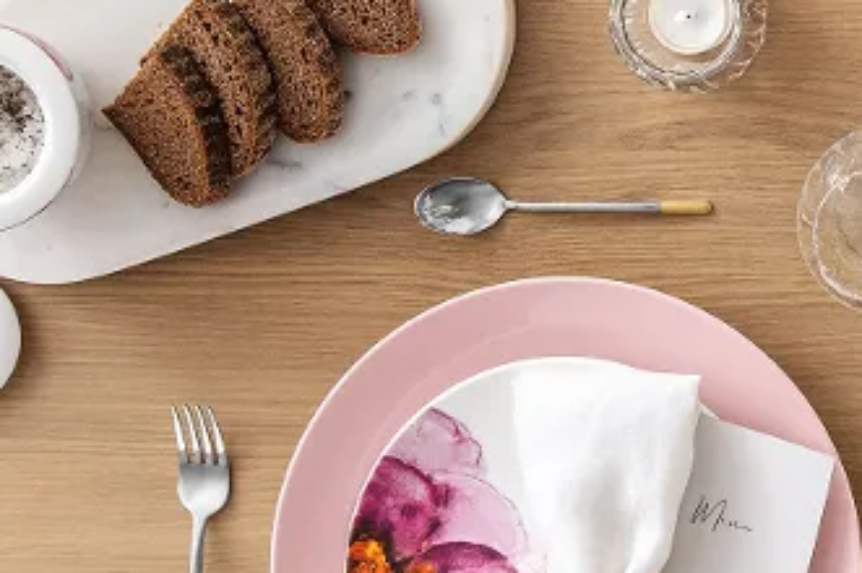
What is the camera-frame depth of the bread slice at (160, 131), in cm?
109.0
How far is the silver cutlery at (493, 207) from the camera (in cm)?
110.3
